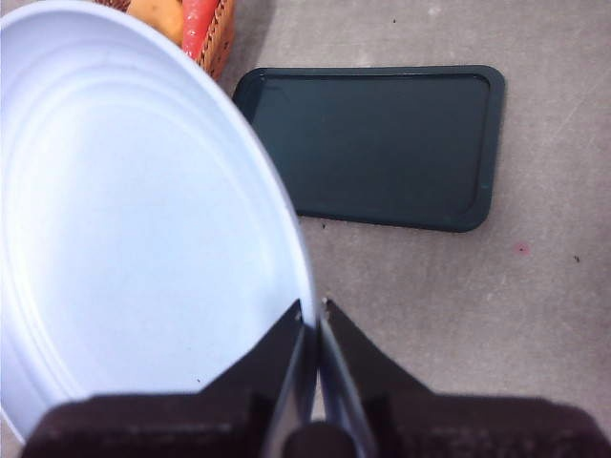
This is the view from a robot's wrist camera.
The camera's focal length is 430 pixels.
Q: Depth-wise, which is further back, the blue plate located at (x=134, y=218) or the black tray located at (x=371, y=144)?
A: the black tray
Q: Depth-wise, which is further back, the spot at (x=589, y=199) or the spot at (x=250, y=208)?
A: the spot at (x=589, y=199)
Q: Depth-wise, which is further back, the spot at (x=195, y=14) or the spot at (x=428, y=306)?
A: the spot at (x=195, y=14)
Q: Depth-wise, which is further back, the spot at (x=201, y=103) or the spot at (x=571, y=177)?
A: the spot at (x=571, y=177)
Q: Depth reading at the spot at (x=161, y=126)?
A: about 15.5 cm
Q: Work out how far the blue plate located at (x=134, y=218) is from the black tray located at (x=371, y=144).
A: about 27.1 cm
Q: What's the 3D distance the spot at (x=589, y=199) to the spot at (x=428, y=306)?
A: about 14.8 cm
